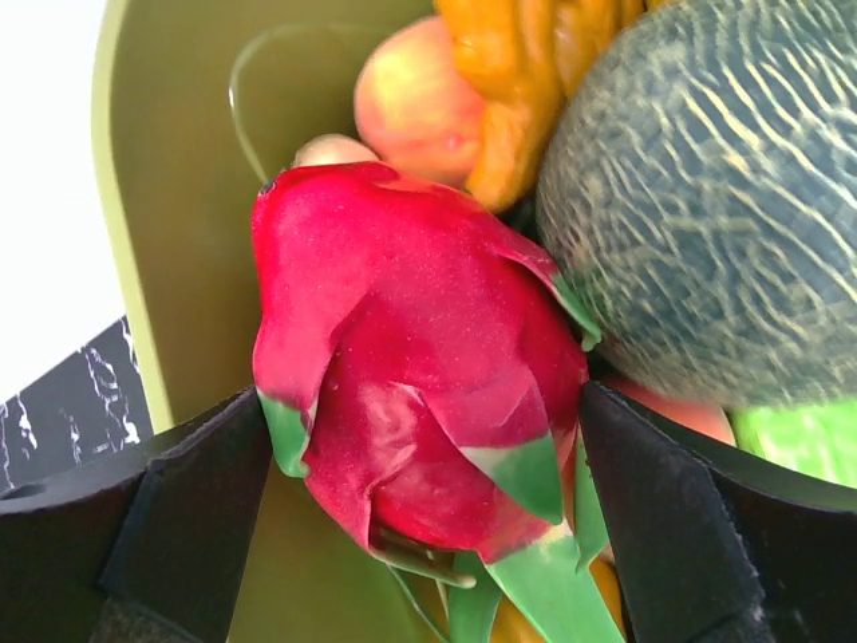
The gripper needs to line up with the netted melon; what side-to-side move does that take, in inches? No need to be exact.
Right: 2 inches
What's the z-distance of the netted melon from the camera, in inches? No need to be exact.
Approximately 4 inches
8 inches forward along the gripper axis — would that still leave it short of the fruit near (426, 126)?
No
